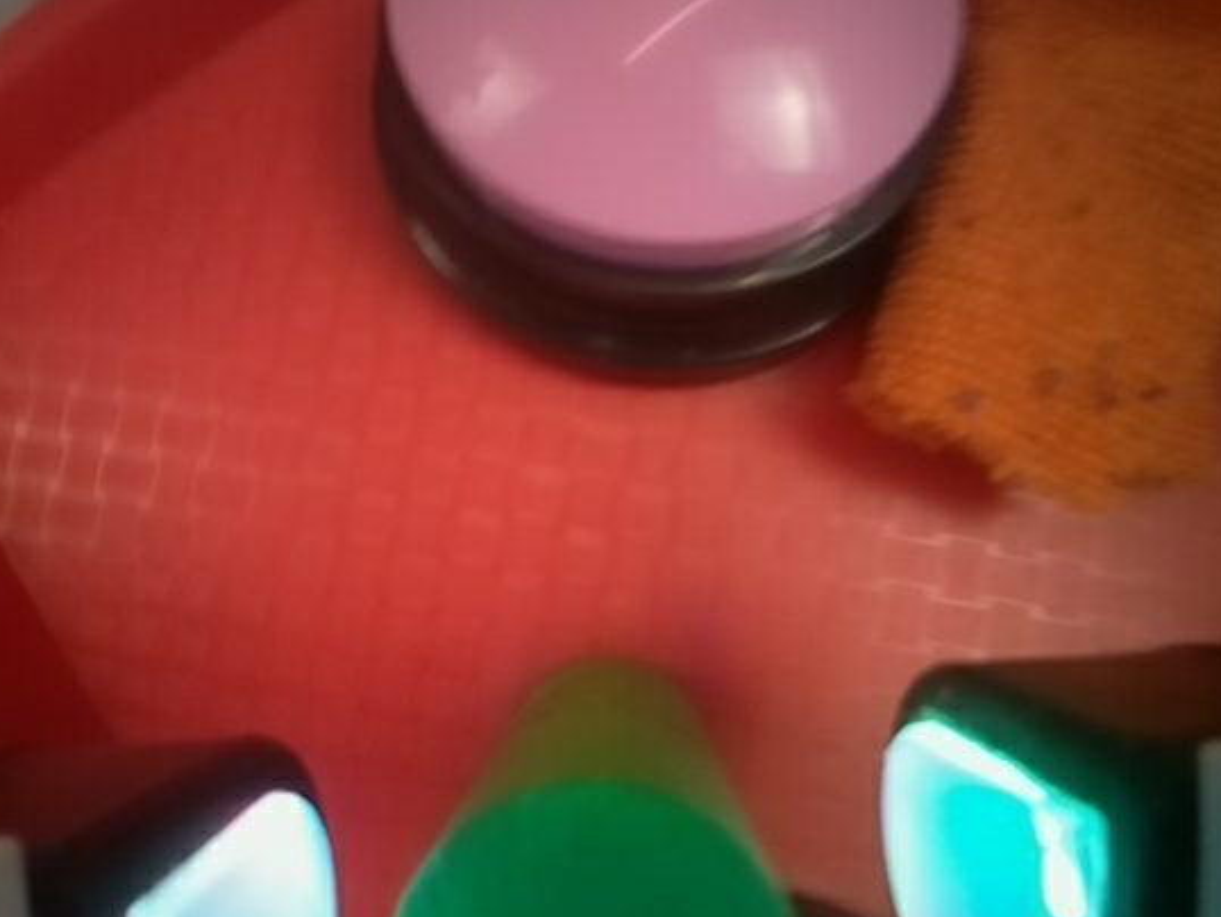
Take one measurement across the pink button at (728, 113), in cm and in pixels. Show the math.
Physical size ≈ 6.0 cm
Edge pixels: (420, 113), (936, 113)
Apparent size = 936 - 420 = 516 px
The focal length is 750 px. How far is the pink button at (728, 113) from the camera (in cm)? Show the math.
Depth = focal length × physical size / apparent size = 750 × 6.0 / 516 = 8.7 cm
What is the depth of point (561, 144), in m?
0.08
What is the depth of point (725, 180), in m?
0.08
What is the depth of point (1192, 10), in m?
0.09
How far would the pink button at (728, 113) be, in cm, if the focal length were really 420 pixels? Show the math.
Depth = focal length × physical size / apparent size = 420 × 6.0 / 516 = 4.9 cm
